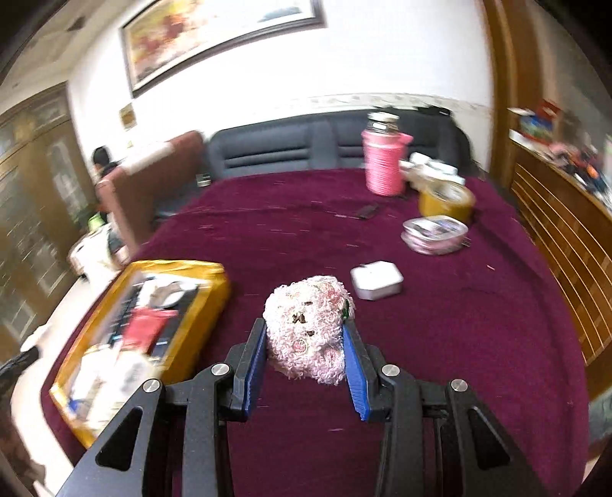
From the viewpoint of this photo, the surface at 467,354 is 203 millimeters away.
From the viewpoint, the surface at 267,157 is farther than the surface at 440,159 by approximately 275 millimeters.
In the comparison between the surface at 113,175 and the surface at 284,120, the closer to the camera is the surface at 113,175.
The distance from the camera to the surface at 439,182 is 406 millimeters.
